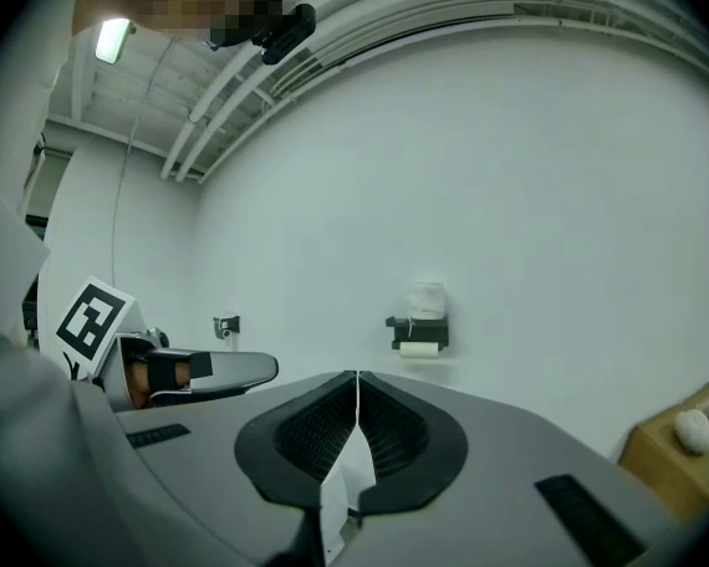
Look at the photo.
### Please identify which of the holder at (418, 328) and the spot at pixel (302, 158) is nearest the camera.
the holder at (418, 328)

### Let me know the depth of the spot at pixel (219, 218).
approx. 129.0 cm

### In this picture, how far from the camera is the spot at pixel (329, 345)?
approx. 69.2 cm

